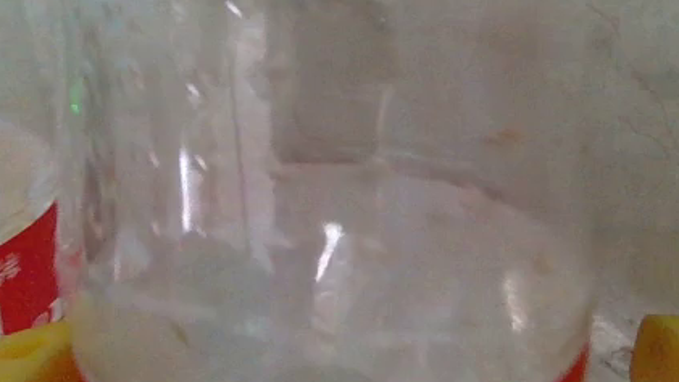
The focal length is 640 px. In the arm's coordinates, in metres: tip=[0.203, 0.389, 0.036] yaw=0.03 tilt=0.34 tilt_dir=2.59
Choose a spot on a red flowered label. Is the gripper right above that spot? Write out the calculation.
Red flowered label: pixel (2, 294)
Going straight down, the gripper lands at: (410, 274)
Gap right in the image ≈ -0.061 m
Gap up in the image ≈ 0.004 m
Image right, in the arm's axes = (cos(yaw), sin(yaw)) = (cos(0.03), sin(0.03)) = (1.000, 0.030)
Image up, in the arm's axes = (-sin(yaw), cos(yaw)) = (-0.030, 1.000)
Move = gap right · image right + gap up · image up = -0.061 · (1.000, 0.030) + 0.004 · (-0.030, 1.000) = (-0.061, 0.002) m
Target = tip + move = (0.203, 0.389) + (-0.061, 0.002) = (0.142, 0.391) m
Length of the move = √((-0.061)² + 0.002²) = 0.061 m
Lined up (within 0.02 m)? 0.061 ≥ 0.02, so no
